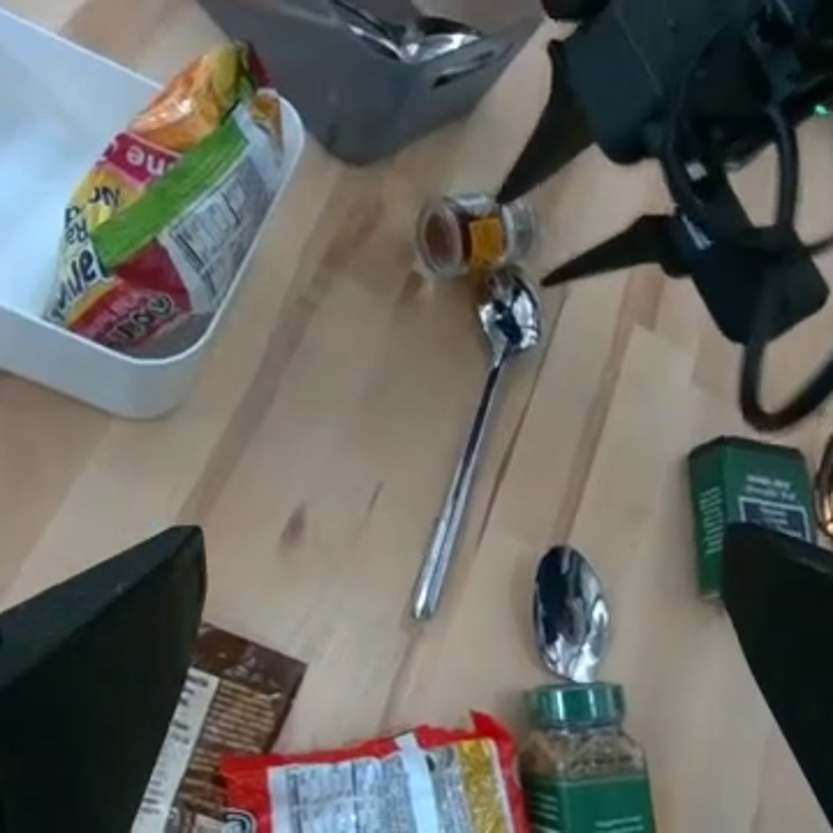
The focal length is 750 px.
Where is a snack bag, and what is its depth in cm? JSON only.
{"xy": [167, 209], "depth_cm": 25.0}
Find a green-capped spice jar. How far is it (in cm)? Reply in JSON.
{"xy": [584, 764], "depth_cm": 29.9}
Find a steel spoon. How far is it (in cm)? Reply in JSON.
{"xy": [572, 625], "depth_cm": 34.4}
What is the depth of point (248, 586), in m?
0.322
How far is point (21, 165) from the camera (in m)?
0.350
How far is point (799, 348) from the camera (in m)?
0.474
